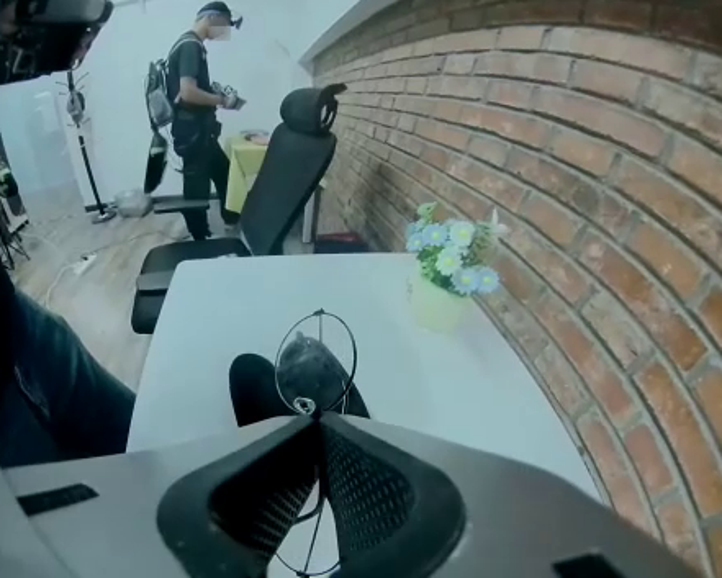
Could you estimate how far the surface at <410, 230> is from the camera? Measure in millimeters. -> The distance from the camera to the surface at <410, 230> is 458 millimetres.
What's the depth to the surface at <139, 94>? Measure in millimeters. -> The surface at <139, 94> has a depth from the camera of 1333 millimetres.
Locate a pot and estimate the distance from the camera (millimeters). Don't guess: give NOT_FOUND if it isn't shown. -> <437, 305>, 400 millimetres
